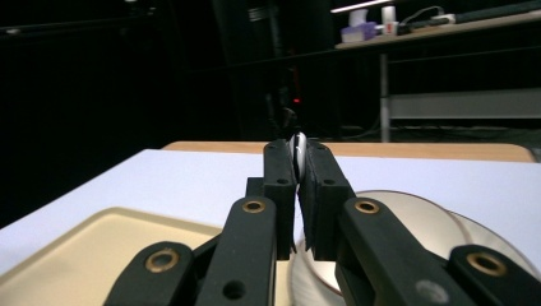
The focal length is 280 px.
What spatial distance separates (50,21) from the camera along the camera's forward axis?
39.33 inches

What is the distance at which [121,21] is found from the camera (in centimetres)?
116.2

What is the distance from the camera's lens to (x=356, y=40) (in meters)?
1.216

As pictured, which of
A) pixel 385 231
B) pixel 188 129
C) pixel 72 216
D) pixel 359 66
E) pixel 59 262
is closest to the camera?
pixel 385 231

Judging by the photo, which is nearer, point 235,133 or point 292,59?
point 292,59

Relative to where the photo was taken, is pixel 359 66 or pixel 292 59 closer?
pixel 292 59

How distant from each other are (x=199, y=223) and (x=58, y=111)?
936 mm

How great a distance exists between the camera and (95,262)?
362 millimetres

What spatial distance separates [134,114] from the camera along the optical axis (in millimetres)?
1260

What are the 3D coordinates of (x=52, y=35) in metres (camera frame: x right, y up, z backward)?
(-0.742, 0.403, -0.941)

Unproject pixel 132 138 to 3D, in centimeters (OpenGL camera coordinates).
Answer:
(-62.1, 6.5, -124.4)

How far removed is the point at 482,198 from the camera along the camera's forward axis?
32.2cm

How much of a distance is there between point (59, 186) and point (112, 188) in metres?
0.604

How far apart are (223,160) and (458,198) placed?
406mm

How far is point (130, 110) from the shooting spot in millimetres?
1243

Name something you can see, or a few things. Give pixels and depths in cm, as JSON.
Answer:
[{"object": "spoon", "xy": [297, 153], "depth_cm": 11.1}, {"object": "plate", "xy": [433, 223], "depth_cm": 22.1}]

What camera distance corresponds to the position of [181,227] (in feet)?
1.256

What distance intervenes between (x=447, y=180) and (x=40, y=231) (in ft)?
2.113
